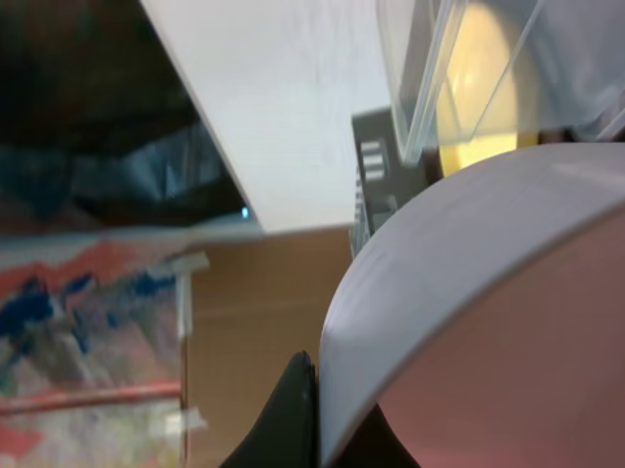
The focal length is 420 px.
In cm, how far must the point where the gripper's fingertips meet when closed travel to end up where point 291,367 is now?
1.4

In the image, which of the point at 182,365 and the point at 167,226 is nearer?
the point at 182,365

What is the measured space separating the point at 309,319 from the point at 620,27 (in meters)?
1.061

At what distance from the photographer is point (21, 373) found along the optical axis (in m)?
1.273

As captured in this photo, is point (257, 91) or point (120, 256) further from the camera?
point (120, 256)

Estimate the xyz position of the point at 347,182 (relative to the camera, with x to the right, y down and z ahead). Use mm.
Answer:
(85, -126, 1034)

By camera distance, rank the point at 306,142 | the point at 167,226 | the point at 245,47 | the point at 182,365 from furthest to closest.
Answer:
the point at 167,226 → the point at 182,365 → the point at 306,142 → the point at 245,47

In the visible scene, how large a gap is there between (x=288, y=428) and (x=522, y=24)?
0.943 feet

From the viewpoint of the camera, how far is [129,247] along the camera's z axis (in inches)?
53.54

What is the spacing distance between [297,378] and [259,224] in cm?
117.3

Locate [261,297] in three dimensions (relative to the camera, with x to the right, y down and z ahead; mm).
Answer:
(-148, 183, 1229)

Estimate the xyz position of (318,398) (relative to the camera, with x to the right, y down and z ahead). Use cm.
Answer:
(0.1, 3.0, 7.7)

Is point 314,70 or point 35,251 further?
point 35,251

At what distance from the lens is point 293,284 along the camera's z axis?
1.226 metres

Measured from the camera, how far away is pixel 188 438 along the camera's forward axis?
114.4cm

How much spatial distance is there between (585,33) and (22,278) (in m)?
1.591

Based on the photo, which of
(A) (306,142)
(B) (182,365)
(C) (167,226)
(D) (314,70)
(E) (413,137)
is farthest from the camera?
(C) (167,226)

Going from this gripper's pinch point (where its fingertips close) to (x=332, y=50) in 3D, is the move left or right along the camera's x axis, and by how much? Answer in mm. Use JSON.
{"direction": "right", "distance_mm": 30}

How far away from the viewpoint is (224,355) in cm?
118.9

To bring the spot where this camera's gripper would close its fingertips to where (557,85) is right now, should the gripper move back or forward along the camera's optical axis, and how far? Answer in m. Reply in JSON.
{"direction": "forward", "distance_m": 0.142}

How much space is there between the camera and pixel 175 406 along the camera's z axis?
1.185 meters

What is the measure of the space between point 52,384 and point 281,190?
91.0 cm

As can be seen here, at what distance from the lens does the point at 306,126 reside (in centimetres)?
81.0

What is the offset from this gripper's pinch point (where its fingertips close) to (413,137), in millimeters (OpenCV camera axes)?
(49, -82, 113)

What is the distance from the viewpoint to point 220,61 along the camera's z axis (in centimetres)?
64.1

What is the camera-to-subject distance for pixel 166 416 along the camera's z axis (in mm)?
1179

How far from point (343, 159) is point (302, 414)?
2.906ft
